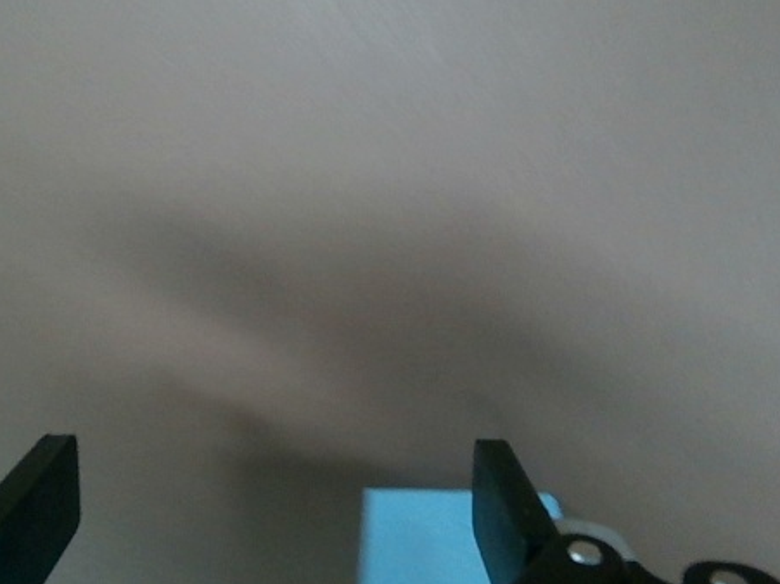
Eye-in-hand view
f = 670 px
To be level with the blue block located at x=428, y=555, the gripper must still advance 4 cm.
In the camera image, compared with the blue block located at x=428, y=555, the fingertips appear higher.
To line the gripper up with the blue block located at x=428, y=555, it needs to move 4 cm right.
